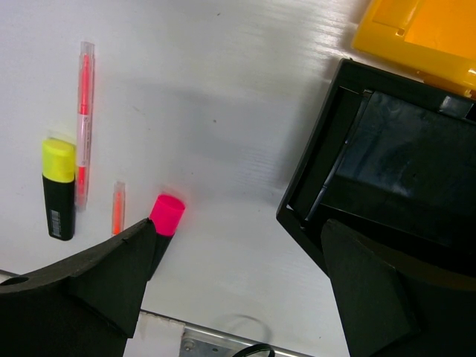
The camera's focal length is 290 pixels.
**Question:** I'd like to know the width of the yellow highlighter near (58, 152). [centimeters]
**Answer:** About 2.6 cm.

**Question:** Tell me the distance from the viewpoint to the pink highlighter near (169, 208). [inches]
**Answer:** 9.9 in or so.

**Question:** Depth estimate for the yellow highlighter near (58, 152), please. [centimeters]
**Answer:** Maybe 24.4 cm.

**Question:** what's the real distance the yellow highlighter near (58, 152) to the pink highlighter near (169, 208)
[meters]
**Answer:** My estimate is 0.104 m.

